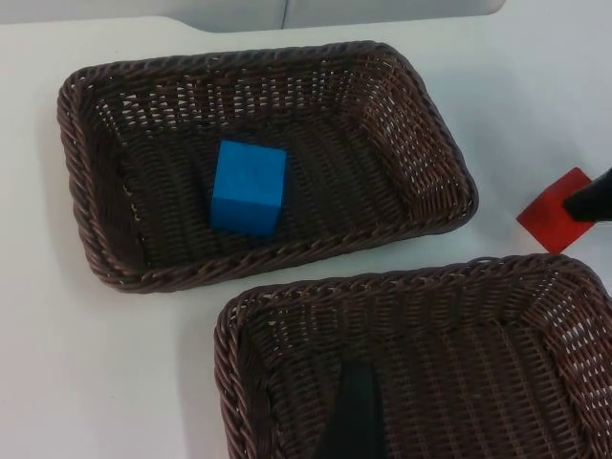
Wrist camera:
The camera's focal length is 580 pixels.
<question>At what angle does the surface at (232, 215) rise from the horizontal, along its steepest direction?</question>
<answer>Approx. 87 deg</answer>
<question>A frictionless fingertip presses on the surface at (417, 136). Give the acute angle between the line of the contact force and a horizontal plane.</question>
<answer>Approx. 23 deg</answer>
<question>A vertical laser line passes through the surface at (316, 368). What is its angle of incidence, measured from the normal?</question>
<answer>Approx. 2 deg</answer>
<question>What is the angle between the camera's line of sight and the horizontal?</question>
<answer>Approx. 57 deg</answer>
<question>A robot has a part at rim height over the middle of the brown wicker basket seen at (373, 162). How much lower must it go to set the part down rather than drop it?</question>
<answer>Approx. 5.6cm</answer>
